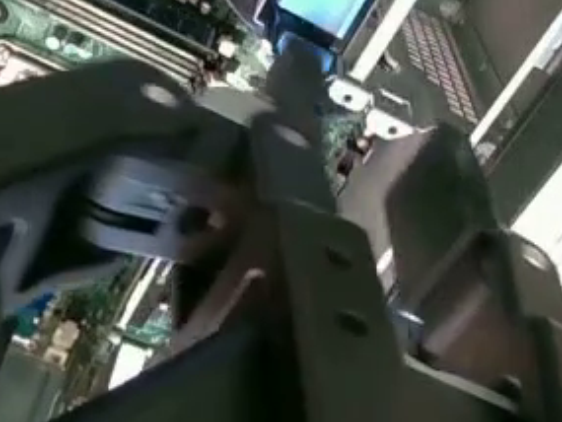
Question: the depth at the spot at (x=44, y=113)? Answer in cm.
Answer: 9.6

Question: What distance separates the spot at (x=288, y=113) from the camera? Answer in cm.
Answer: 12.4

Question: From where this photo was taken, how far away is the spot at (x=470, y=97)? Answer in cm.
Answer: 29.0

